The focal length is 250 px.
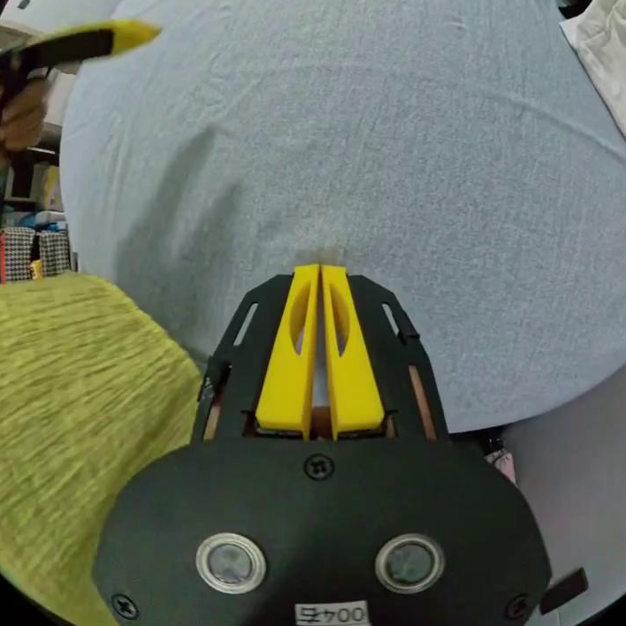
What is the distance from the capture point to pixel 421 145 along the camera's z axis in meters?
0.263

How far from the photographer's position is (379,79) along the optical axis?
248 mm

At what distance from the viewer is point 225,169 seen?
343mm

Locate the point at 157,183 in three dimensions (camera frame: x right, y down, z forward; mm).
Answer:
(-312, -245, 386)

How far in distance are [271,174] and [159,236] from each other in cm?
25.8

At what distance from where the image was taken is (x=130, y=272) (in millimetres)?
454

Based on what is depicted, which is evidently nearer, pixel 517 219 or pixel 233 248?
pixel 517 219

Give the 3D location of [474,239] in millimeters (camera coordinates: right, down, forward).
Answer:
(216, -93, 275)

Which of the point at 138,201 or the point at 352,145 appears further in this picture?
the point at 138,201

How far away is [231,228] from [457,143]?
36.2 centimetres

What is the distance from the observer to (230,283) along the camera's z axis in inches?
15.14

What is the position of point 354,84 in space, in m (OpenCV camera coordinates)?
(0.059, -0.334, 0.260)

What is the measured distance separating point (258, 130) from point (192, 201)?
16.7cm

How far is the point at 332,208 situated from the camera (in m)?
0.315

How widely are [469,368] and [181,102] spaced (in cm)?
69.9

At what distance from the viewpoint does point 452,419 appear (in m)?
0.334

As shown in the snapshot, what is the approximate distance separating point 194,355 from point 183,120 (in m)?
0.455

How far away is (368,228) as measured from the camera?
0.309m

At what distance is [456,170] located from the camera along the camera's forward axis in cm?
25.9

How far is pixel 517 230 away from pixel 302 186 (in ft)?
1.031
